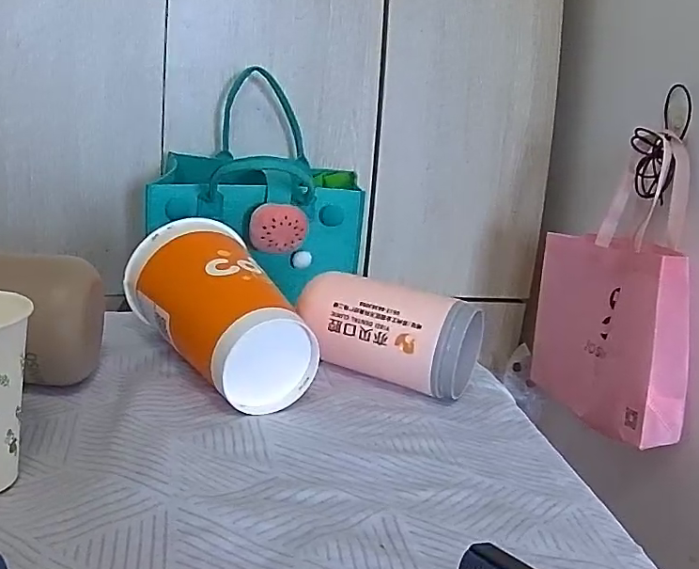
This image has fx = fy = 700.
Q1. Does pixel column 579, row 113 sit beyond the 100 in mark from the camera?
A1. No

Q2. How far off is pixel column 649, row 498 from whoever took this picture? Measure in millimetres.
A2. Around 926 mm

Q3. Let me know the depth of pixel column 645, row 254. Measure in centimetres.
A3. Around 88.7 cm

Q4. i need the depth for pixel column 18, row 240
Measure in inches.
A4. Around 40.0 in

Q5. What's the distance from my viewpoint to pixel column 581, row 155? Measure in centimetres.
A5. Around 121.3 cm

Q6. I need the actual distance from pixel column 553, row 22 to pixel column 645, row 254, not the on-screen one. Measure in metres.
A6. Around 0.541 m

